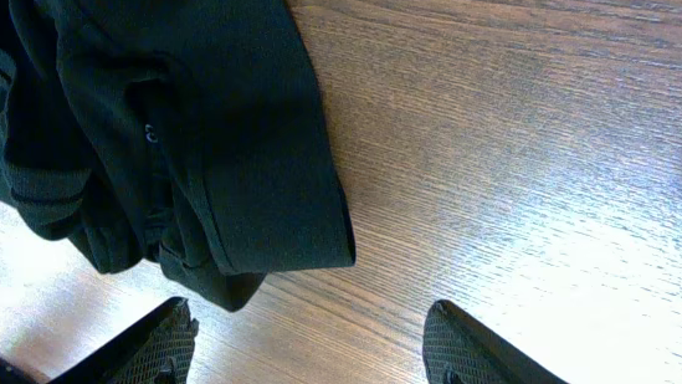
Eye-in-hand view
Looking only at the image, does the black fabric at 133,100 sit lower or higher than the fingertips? higher
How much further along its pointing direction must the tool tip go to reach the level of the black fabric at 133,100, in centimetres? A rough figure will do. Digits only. 12
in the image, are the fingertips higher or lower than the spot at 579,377 higher
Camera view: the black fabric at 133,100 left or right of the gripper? left
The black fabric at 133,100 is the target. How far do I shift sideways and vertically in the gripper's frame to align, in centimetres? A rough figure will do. left: 9; up: 2
